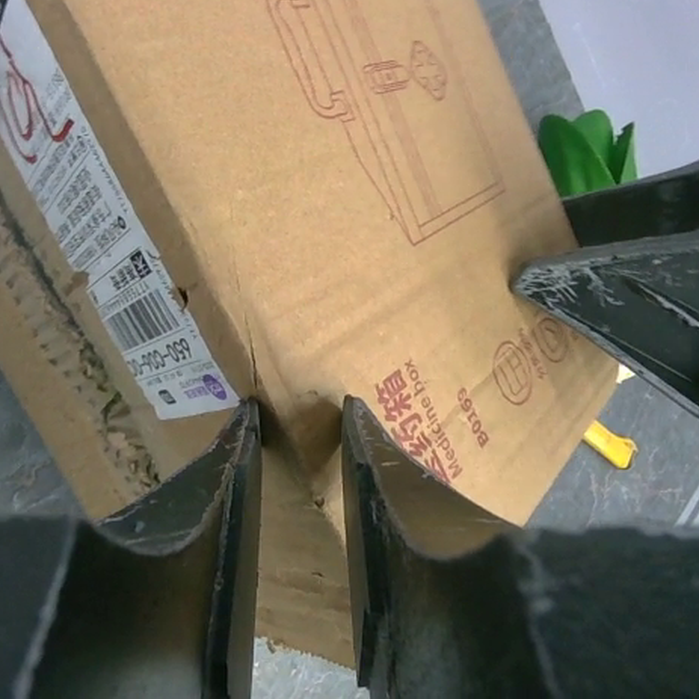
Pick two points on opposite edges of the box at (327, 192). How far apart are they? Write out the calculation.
Real size ≈ 24.1 cm
Edges: (7, 376), (509, 89)
Apparent size = √((509 − 7)² + (376 − 89)²) = 578 px
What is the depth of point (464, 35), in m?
0.228
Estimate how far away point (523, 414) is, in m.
0.206
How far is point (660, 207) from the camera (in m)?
0.249
